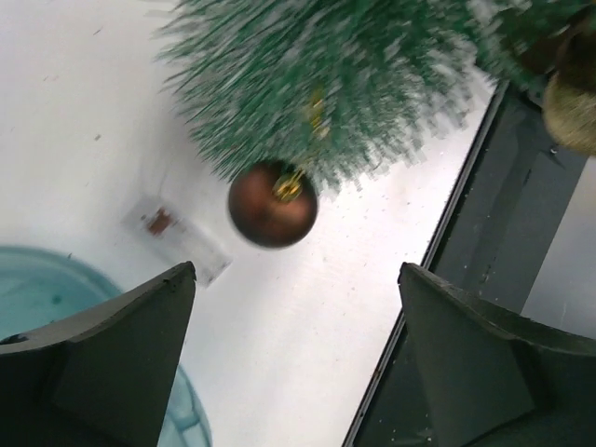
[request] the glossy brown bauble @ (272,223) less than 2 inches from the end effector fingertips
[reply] yep
